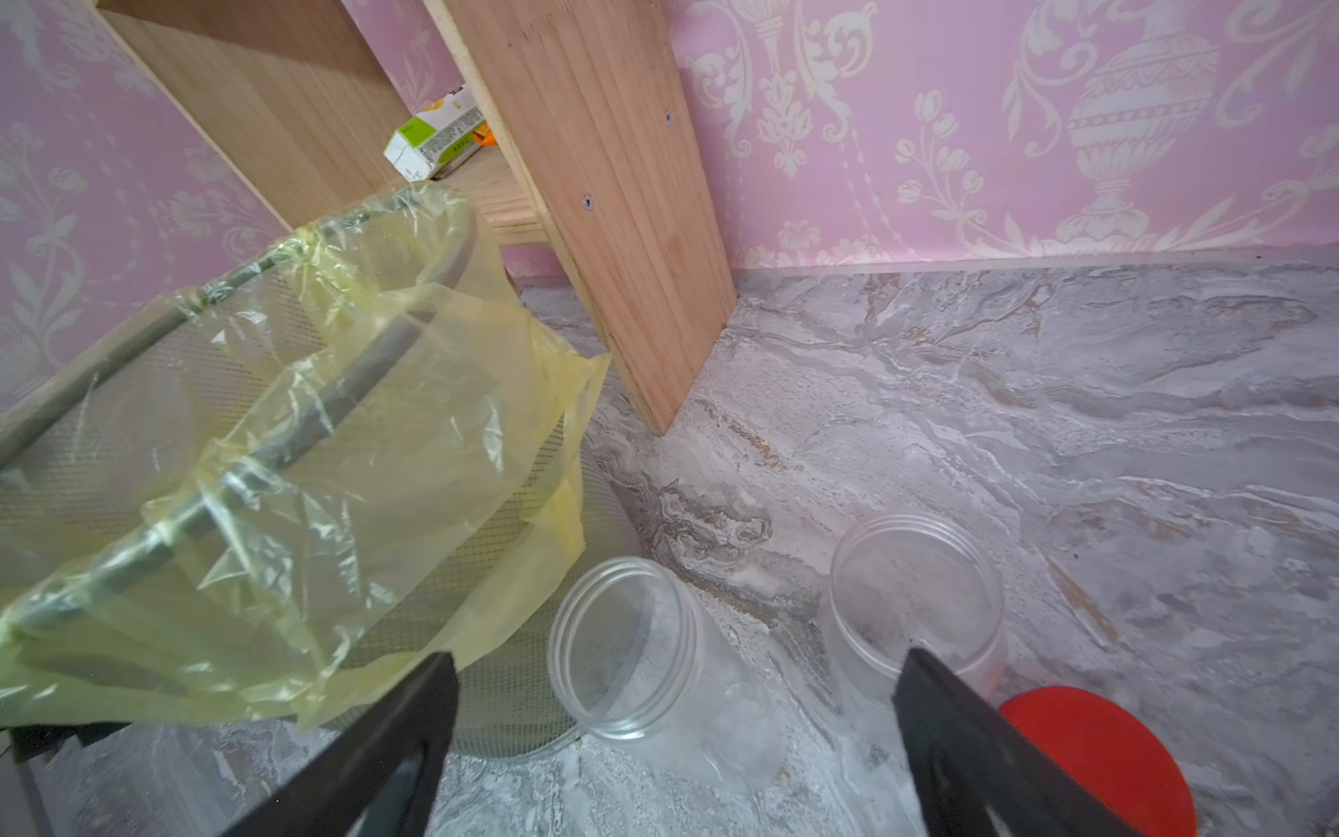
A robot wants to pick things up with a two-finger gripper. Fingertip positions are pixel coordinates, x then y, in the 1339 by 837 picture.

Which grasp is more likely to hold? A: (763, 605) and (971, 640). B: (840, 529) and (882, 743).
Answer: B

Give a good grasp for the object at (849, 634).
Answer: [[806, 597], [1033, 649]]

